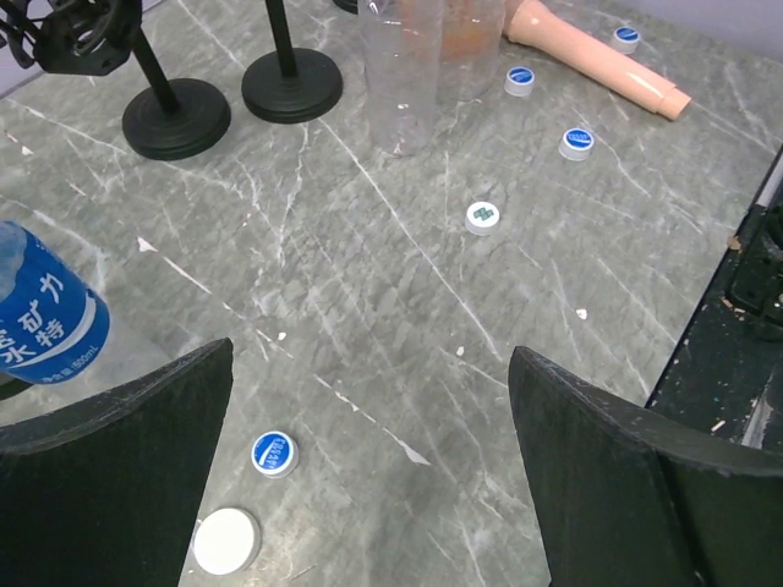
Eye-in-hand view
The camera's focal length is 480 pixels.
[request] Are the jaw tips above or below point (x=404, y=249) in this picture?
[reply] below
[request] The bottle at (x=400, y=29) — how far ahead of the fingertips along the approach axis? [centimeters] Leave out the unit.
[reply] 31.6
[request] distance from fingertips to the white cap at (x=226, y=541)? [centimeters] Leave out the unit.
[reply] 23.2
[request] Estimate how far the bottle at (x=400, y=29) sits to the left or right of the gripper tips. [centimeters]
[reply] 1.0 right
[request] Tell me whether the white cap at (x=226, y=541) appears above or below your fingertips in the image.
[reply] below
